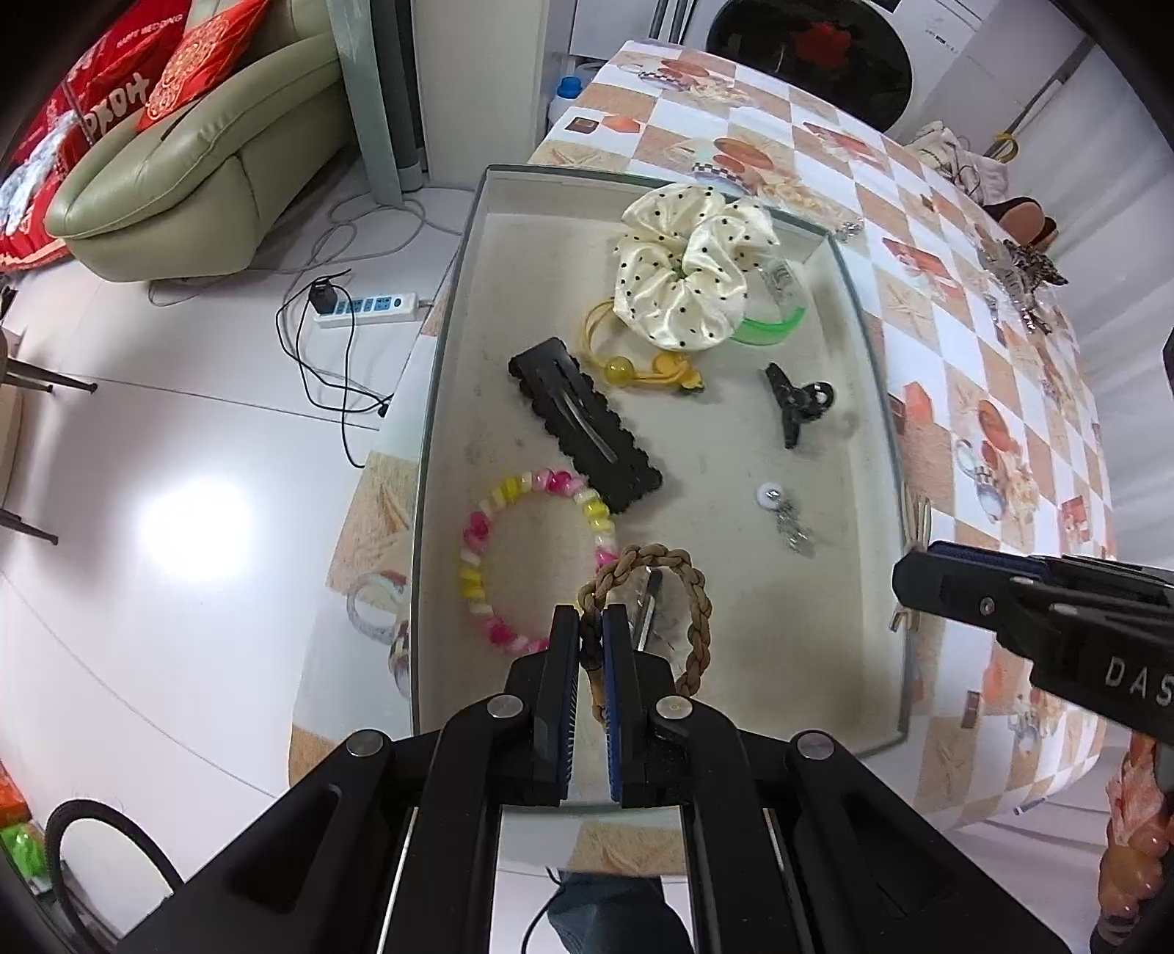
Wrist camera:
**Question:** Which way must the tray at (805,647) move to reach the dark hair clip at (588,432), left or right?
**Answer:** Left.

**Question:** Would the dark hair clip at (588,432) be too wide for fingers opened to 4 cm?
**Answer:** No.

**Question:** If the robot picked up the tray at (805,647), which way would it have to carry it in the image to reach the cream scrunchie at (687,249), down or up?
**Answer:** Up.

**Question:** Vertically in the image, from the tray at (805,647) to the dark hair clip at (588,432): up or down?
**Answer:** Up.

